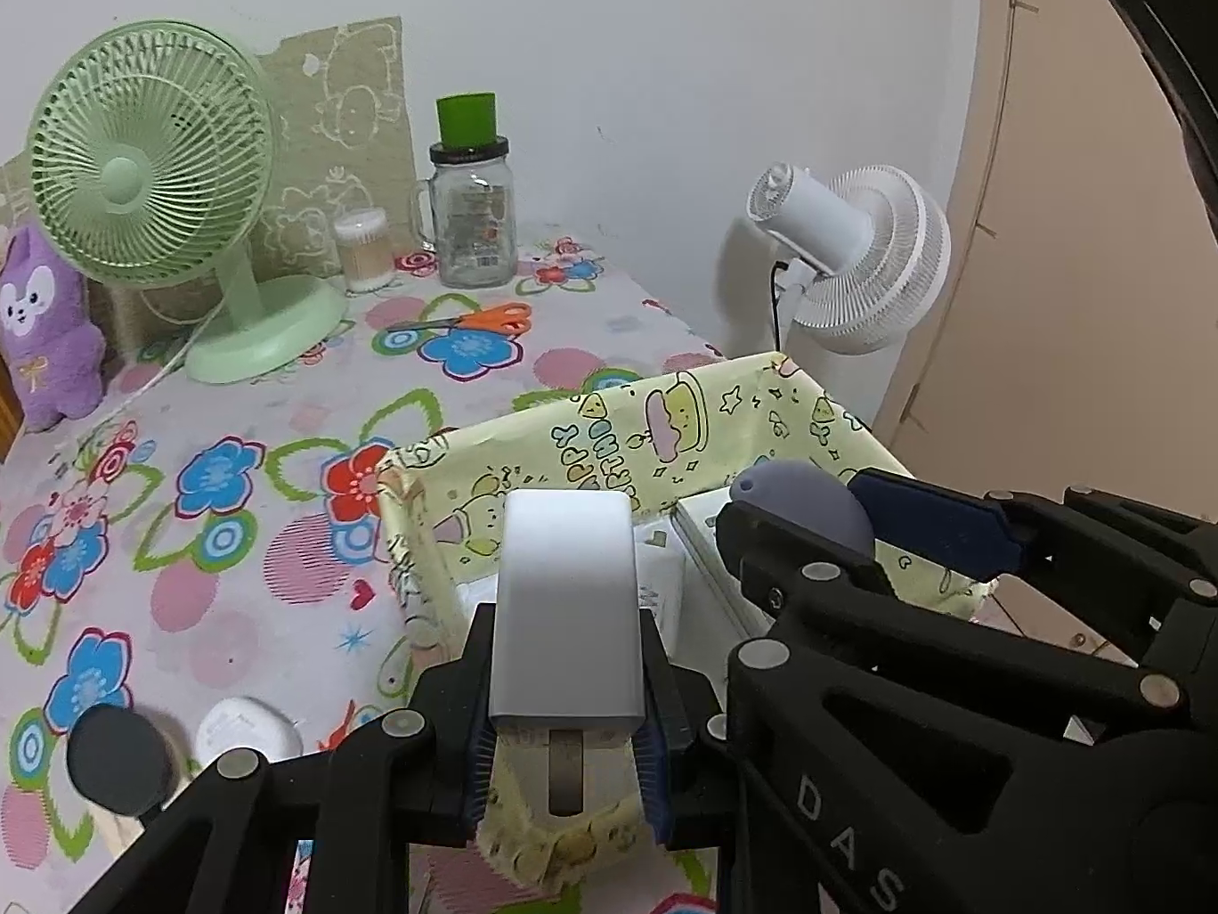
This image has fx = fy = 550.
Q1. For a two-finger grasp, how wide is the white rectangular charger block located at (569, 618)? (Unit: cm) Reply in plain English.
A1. Maybe 2.4cm.

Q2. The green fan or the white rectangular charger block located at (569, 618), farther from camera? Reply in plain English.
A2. The farther one is the green fan.

